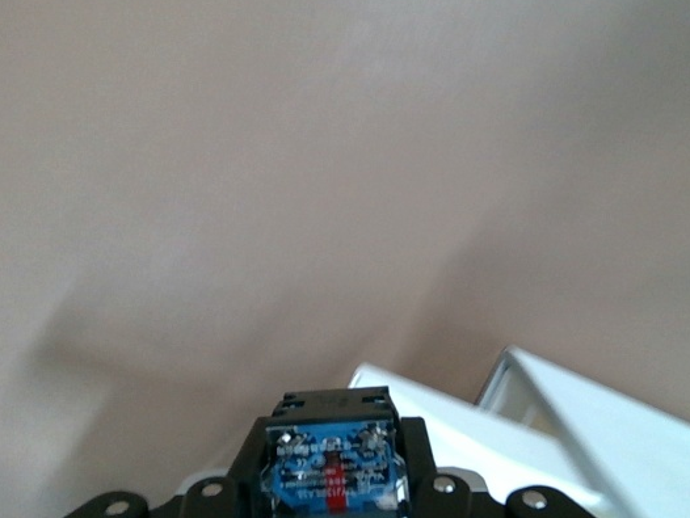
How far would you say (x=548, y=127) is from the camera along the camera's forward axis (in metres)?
0.42

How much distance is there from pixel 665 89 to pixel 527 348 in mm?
251

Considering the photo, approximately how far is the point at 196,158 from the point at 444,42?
0.753 feet

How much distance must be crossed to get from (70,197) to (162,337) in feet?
0.48

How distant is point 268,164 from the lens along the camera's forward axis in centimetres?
43.9

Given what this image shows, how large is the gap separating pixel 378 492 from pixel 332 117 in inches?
13.54

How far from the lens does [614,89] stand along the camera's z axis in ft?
1.34

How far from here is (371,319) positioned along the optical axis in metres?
0.46

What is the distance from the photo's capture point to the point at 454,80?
1.363ft

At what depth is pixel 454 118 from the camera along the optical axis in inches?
16.61

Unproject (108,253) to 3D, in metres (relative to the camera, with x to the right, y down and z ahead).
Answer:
(-0.210, -0.005, 0.463)

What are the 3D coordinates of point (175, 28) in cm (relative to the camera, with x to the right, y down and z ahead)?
(-13.9, -18.9, 42.0)

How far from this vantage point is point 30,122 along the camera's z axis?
17.43 inches

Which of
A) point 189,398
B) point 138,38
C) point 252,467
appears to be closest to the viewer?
point 252,467

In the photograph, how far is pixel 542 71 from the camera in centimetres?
40.9

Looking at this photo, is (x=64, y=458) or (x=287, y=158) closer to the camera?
(x=287, y=158)

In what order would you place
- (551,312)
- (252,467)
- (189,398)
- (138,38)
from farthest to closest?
(189,398), (551,312), (138,38), (252,467)

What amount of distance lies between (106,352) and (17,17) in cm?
29.3

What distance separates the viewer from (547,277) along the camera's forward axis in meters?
0.45

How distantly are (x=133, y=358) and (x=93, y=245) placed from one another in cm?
11.0

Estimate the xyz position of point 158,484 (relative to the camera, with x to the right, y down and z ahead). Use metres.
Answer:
(-0.184, 0.223, 0.509)

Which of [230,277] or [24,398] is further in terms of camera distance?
[24,398]

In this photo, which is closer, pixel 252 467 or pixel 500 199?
pixel 252 467
